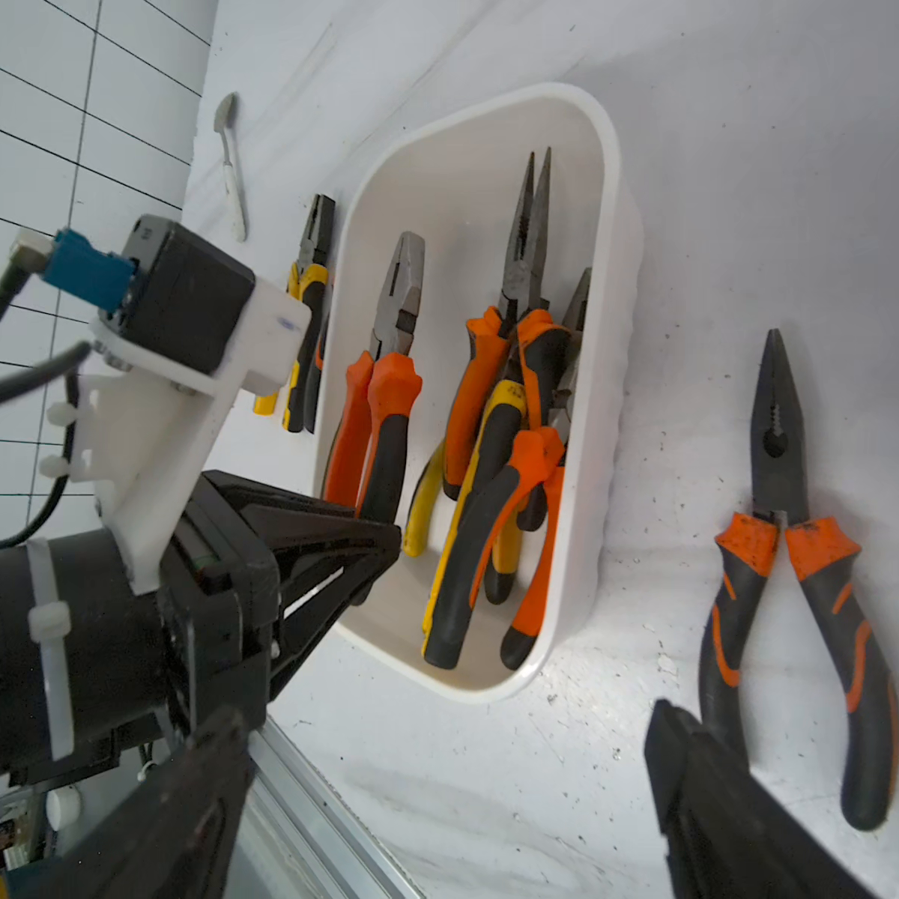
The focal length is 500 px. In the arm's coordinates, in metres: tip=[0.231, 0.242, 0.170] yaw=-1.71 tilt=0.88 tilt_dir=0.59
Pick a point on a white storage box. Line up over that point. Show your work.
White storage box: at (443, 185)
Spot straight below the gripper: (682, 625)
Error right in the picture ≈ -0.101 m
Error up in the picture ≈ 0.213 m
Picture right, in the arm's axes = (cos(yaw), sin(yaw)) = (cos(-1.71), sin(-1.71)) = (-0.139, -0.990)
Picture up, in the arm's axes = (-sin(yaw), cos(yaw)) = (0.990, -0.139)
Move = error right · picture right + error up · picture up = -0.101 · (-0.139, -0.990) + 0.213 · (0.990, -0.139) = (0.225, 0.070) m
Target = tip + move = (0.231, 0.242) + (0.225, 0.070) = (0.456, 0.312) m
Length of the move = √(0.225² + 0.070²) = 0.236 m
Lined up before moving (within 0.02 m)? 0.236 ≥ 0.02, so no
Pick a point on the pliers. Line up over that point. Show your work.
Pliers: at (383, 382)
Spot straight below the gripper: (682, 625)
Error right in the picture ≈ -0.095 m
Error up in the picture ≈ 0.097 m
Picture right, in the arm's axes = (cos(yaw), sin(yaw)) = (cos(-1.71), sin(-1.71)) = (-0.139, -0.990)
Picture up, in the arm's axes = (-sin(yaw), cos(yaw)) = (0.990, -0.139)
Move = error right · picture right + error up · picture up = -0.095 · (-0.139, -0.990) + 0.097 · (0.990, -0.139) = (0.109, 0.081) m
Target = tip + move = (0.231, 0.242) + (0.109, 0.081) = (0.340, 0.323) m
Length of the move = √(0.109² + 0.081²) = 0.136 m
Lined up before moving (within 0.02 m)? 0.136 ≥ 0.02, so no
